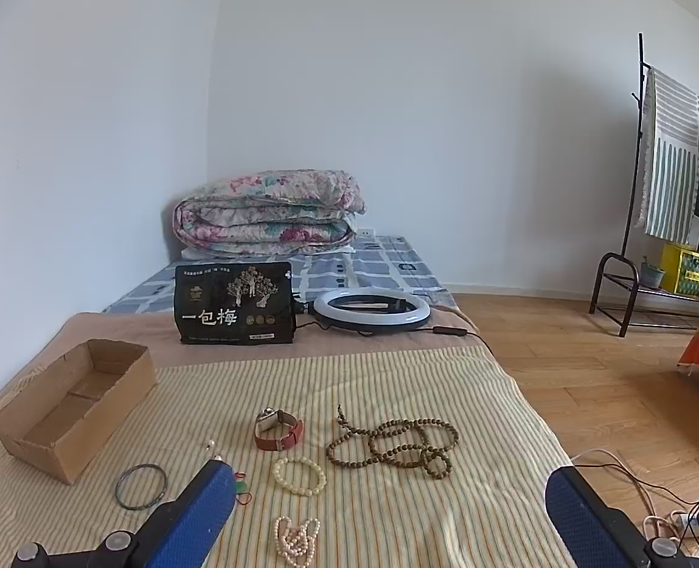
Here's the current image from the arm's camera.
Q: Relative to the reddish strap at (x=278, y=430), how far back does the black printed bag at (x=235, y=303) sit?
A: 23.4 cm.
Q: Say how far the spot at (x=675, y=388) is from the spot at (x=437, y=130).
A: 162.3 cm.
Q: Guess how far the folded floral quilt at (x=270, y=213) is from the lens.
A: 140.2 cm.
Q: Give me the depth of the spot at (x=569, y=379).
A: 115.8 cm.
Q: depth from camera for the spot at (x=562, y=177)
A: 181.4 cm.
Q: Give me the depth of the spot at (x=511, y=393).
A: 52.1 cm.
